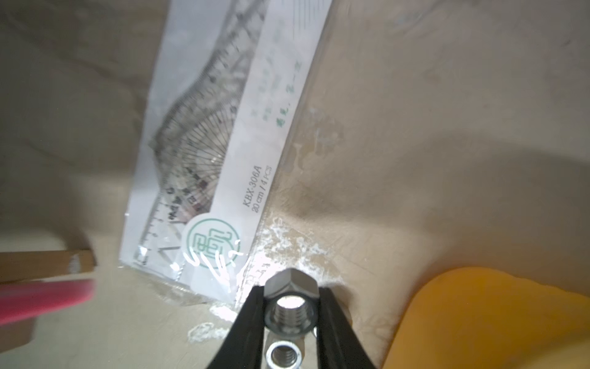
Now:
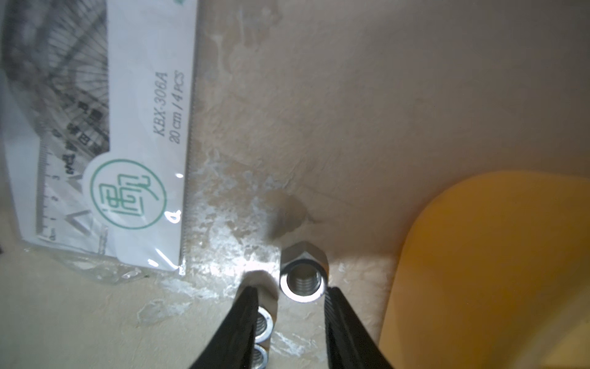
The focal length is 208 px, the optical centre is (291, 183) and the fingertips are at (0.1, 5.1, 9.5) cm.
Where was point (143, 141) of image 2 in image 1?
[234, 209]
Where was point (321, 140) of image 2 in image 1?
[358, 224]
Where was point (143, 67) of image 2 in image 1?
[247, 162]
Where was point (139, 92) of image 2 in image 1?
[240, 177]
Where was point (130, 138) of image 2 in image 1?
[227, 206]
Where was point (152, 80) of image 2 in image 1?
[251, 170]
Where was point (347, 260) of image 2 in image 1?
[364, 316]
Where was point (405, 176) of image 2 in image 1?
[417, 260]
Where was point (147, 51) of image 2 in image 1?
[252, 151]
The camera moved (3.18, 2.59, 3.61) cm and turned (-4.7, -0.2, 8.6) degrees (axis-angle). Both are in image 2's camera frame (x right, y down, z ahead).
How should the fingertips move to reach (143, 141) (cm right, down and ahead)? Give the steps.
Same point in image 1: (234, 209)
Lens distortion: small
Corrected for the turn = (234, 209) rotated by (4.7, 0.2, -8.6) degrees = (238, 200)
Disparity in x = 238 - 143 = 95 px
Pixels from centre = 238 - 291 = -53 px
Depth = (focal length * move right - pixels from centre * move ahead) / disparity = (208 * 3.18 - (-53) * 3.61) / 95 = (661.44 - (-191.33)) / 95 = 852.77 / 95 = 9.0 cm
Right of the camera = (x - centre x) * depth / focal length = (143 - 291) * 9.0 / 208 = -6.4 cm
Down from the camera = (y - centre y) * depth / focal length = (141 - 183) * 9.0 / 208 = -1.8 cm
From the fingertips = (right, down, depth) - fingertips = (-6.4, -1.8, 9.0) - (0.1, 5.1, 9.5) = (-6.5, -6.9, -0.5) cm
Between the fingers? no
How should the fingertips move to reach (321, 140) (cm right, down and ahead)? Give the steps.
Same point in image 1: (358, 224)
Lens distortion: small, but non-square pixels can throw off triangulation
Estimated depth: about 9.7 cm
Right of the camera = (x - centre x) * depth / focal length = (321 - 291) * 9.7 / 208 = 1.4 cm
Down from the camera = (y - centre y) * depth / focal length = (140 - 183) * 9.7 / 208 = -2.0 cm
From the fingertips = (right, down, depth) - fingertips = (1.4, -2.0, 9.7) - (0.1, 5.1, 9.5) = (1.3, -7.1, 0.2) cm
Between the fingers? no
